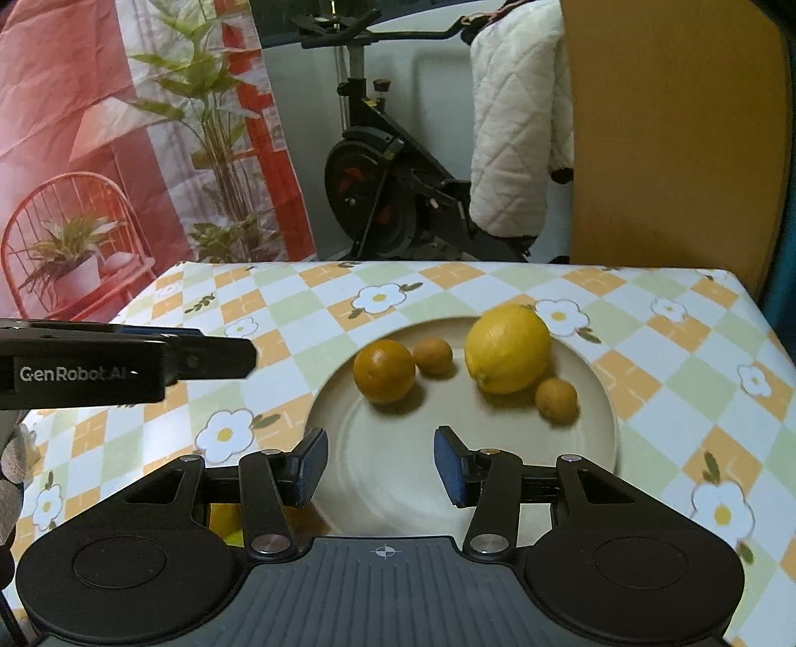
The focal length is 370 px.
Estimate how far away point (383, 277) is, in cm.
41.6
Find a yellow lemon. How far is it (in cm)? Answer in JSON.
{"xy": [507, 347], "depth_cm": 21.9}
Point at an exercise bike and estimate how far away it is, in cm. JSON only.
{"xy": [393, 198], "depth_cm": 116.0}
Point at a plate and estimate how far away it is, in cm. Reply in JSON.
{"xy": [379, 486], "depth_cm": 21.5}
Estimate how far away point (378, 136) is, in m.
1.036
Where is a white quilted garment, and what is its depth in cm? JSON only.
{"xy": [521, 63], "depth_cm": 46.4}
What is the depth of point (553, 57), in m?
0.438
